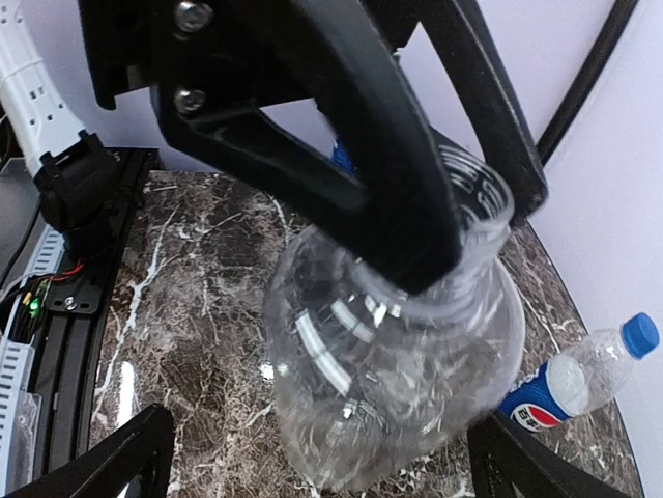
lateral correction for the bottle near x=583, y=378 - Right
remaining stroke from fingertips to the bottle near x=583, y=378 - 8 centimetres
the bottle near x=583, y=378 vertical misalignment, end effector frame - Down: 9 centimetres
